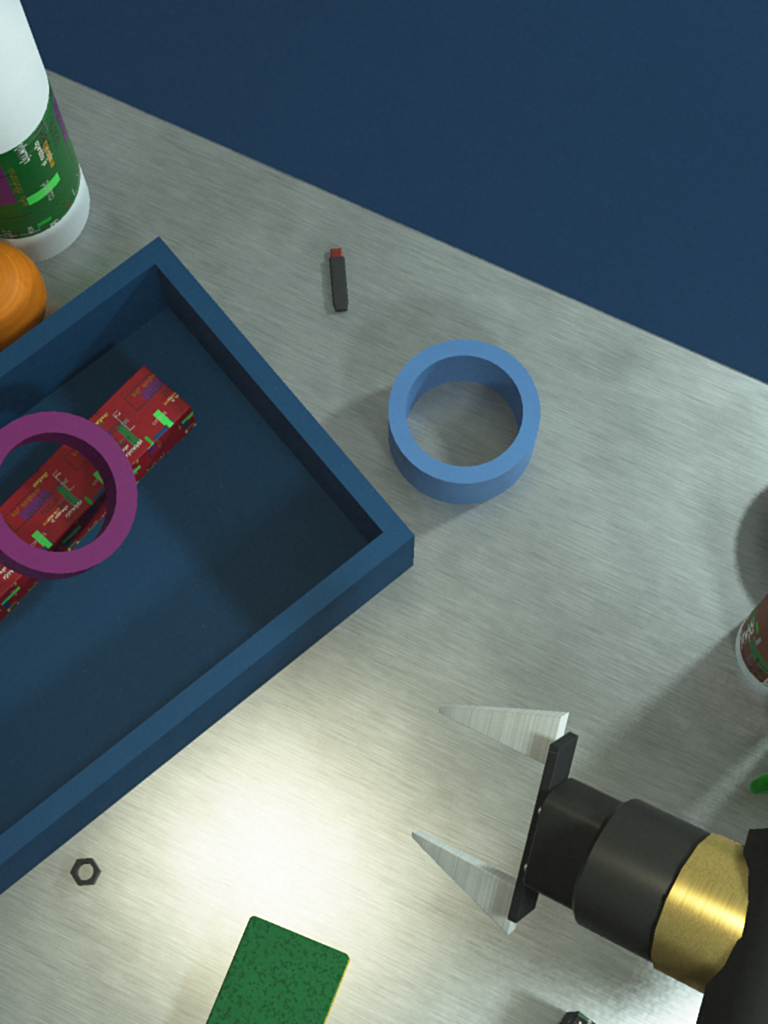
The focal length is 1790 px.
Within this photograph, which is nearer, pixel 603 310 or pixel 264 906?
pixel 264 906

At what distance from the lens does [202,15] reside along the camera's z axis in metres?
2.35

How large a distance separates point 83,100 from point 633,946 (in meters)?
0.72

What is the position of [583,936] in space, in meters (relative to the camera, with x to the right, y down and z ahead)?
(0.124, 0.263, 1.111)

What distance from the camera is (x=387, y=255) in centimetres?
123.7

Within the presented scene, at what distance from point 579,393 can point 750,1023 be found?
0.50m

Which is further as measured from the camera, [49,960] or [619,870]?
[49,960]

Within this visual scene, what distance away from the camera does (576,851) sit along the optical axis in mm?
904

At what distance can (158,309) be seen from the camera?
1217 millimetres

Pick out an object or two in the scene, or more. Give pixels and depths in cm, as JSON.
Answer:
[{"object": "plug", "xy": [338, 280], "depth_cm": 122.5}]

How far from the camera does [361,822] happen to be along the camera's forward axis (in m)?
1.13

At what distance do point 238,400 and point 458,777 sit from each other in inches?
11.48

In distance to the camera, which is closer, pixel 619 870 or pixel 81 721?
pixel 619 870

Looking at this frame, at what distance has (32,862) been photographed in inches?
43.59

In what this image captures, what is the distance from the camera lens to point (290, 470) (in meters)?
1.19

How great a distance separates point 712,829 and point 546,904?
0.378ft

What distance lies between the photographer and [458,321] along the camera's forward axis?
1.22 metres

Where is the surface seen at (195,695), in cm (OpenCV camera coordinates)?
(-11.3, 11.0, 107.8)
